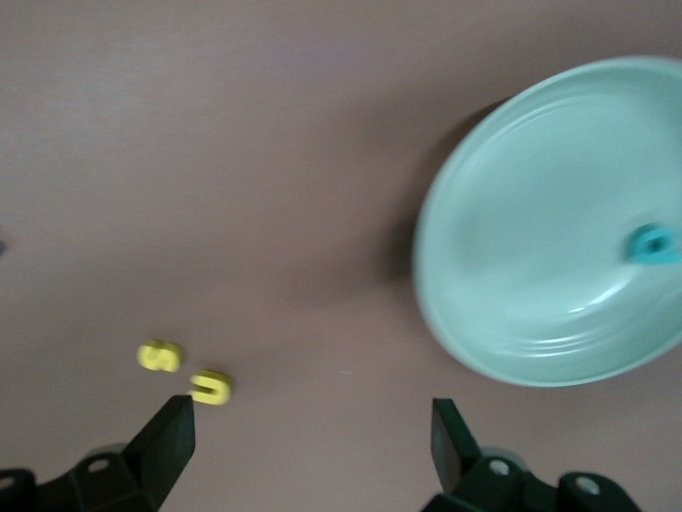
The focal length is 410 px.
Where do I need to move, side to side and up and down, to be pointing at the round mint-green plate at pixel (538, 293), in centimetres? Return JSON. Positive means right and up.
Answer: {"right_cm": 14.1, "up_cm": 2.3}
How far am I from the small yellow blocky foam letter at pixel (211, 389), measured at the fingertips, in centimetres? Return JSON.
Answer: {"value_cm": 16.3}
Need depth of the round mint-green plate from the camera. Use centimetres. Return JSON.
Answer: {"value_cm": 27.2}
